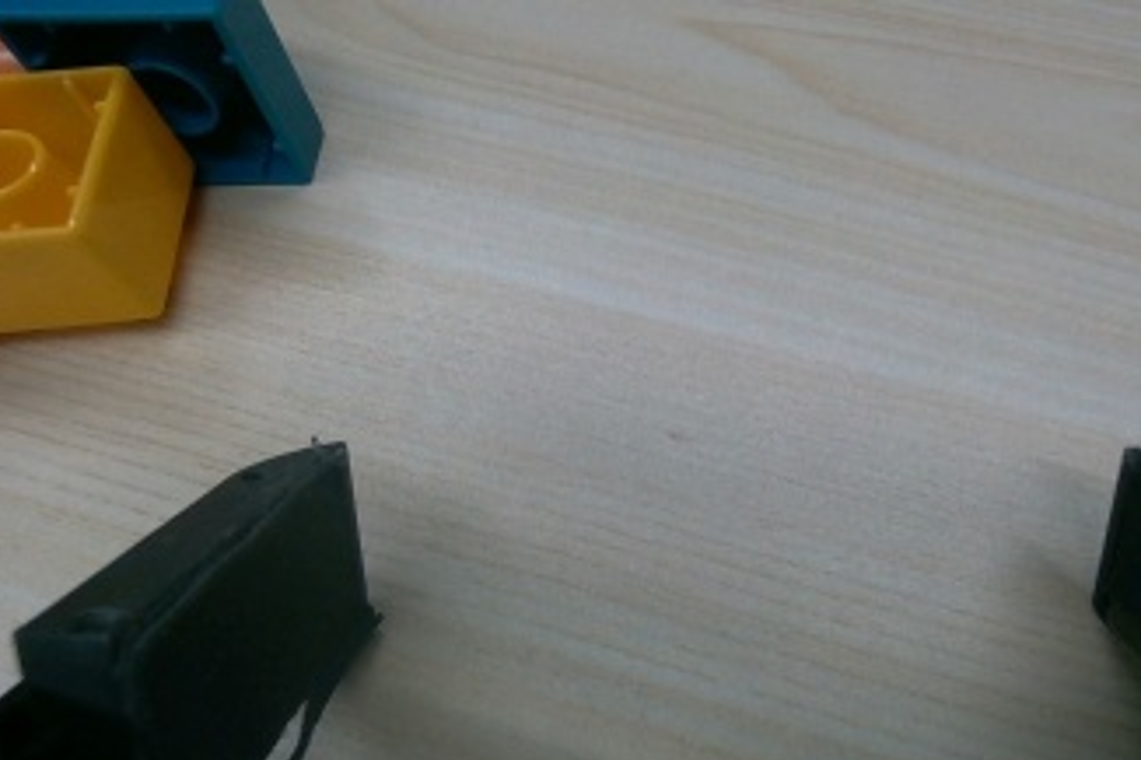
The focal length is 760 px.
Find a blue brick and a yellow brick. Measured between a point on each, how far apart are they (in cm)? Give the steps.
Blue brick: at (183, 78), depth ≈ 11.0 cm
Yellow brick: at (43, 197), depth ≈ 10.1 cm
Offset in the image plane ≈ 2.4 cm
Depth offset = 11.0 − 10.1 = 0.9 cm
Straight-line distance = √(offset in the image plane² + depth offset²) = √(2.4² + 0.9²) = 2.6 cm
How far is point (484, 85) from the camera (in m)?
0.140
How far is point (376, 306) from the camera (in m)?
0.117
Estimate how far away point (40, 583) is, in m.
0.098
